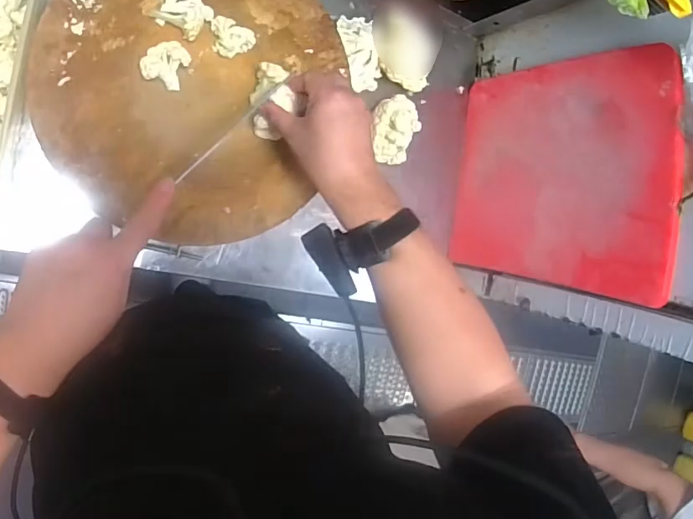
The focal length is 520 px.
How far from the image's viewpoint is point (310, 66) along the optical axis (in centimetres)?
56.9

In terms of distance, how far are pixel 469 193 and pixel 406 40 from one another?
0.246m

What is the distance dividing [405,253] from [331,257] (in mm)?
79

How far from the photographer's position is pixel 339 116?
45.0 centimetres

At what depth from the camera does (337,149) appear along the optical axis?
1.485 feet

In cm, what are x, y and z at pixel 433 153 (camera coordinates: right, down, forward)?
(13.9, -16.0, 77.8)

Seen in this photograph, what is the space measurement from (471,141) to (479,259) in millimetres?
187

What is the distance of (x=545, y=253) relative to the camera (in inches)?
24.95

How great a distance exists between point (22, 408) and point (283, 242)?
421 mm

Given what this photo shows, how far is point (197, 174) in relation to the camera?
0.523m

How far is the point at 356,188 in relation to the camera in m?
0.451

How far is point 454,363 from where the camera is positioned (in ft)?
1.359

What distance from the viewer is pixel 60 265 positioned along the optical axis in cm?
33.1

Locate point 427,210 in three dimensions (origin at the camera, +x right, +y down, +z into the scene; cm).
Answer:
(12.6, -7.3, 78.2)

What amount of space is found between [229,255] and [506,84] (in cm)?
49.5

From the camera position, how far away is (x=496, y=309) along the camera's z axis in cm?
200.8

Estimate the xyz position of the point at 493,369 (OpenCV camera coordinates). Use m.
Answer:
(0.129, 0.088, 0.420)
